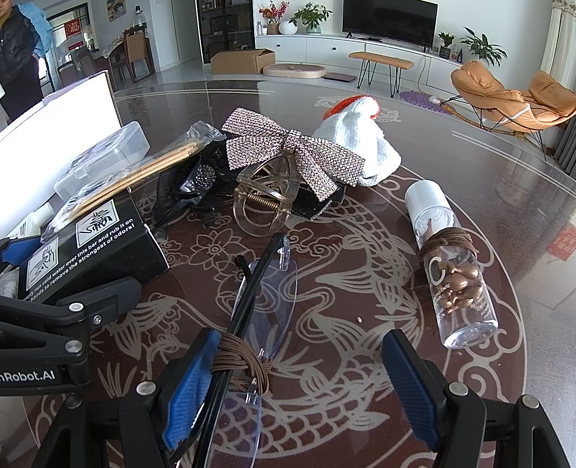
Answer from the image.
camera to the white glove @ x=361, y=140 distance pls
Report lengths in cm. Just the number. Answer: 14.9
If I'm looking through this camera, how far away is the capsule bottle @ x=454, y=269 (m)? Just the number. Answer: 0.107
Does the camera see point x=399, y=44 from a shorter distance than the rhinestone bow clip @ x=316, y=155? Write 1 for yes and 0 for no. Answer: 0
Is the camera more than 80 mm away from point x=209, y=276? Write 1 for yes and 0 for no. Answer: 1
